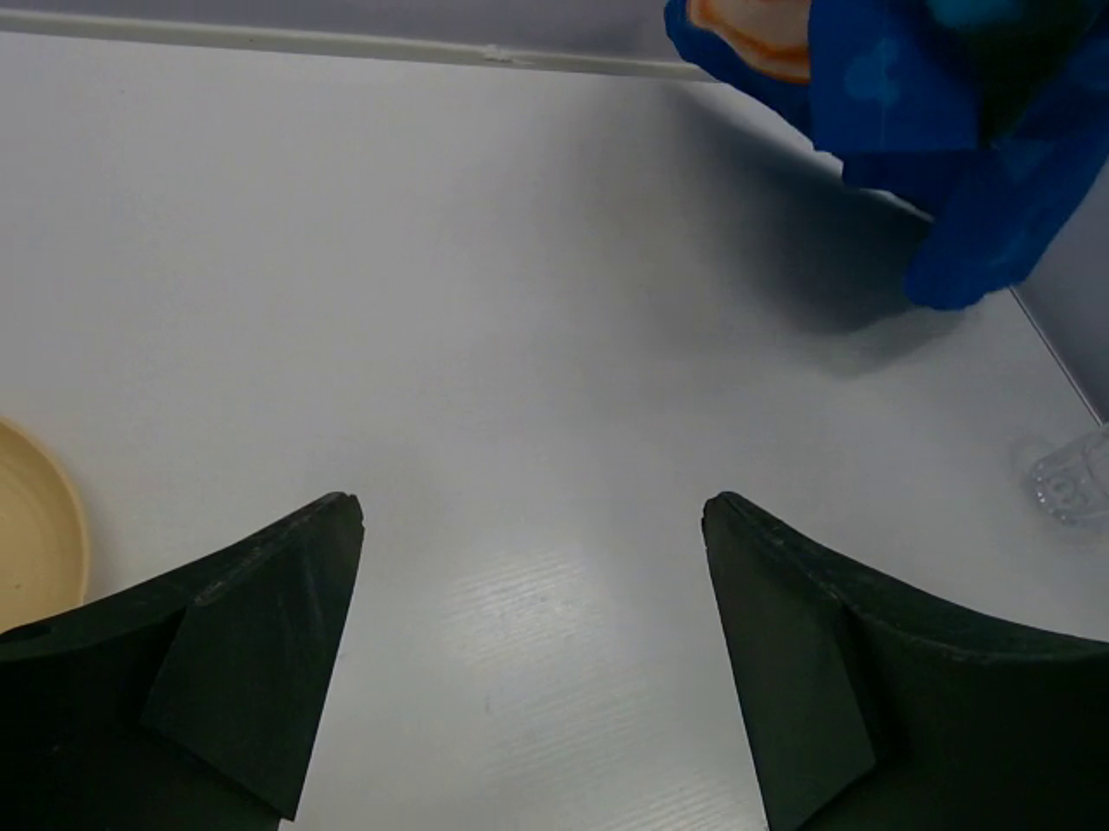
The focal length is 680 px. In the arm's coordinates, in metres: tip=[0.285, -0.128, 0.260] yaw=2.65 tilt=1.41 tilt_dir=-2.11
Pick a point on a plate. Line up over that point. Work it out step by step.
Plate: at (44, 528)
Where the gripper would land: (400, 677)
Gap right in the picture ≈ -0.179 m
Gap up in the picture ≈ 0.059 m
Picture right, in the arm's axes = (cos(yaw), sin(yaw)) = (cos(2.65), sin(2.65)) = (-0.882, 0.472)
Picture up, in the arm's axes = (-sin(yaw), cos(yaw)) = (-0.472, -0.882)
Move = gap right · picture right + gap up · picture up = -0.179 · (-0.882, 0.472) + 0.059 · (-0.472, -0.882) = (0.130, -0.137) m
Goal = tip + move = (0.285, -0.128) + (0.130, -0.137) = (0.415, -0.265) m
Distance to move = √(0.130² + (-0.137)²) = 0.189 m
Lined up already (within 0.02 m)? 0.189 ≥ 0.02, so no
